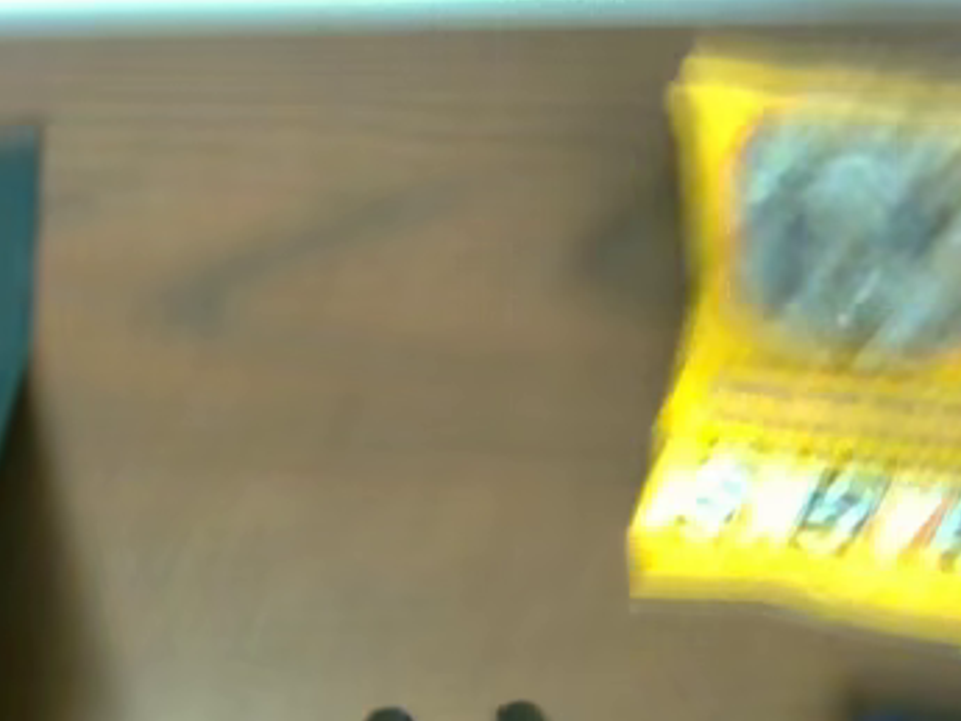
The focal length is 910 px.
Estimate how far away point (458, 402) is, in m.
0.283
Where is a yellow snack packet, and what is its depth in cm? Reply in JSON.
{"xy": [845, 494], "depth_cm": 24.9}
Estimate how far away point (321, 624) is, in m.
0.272
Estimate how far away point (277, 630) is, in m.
0.272
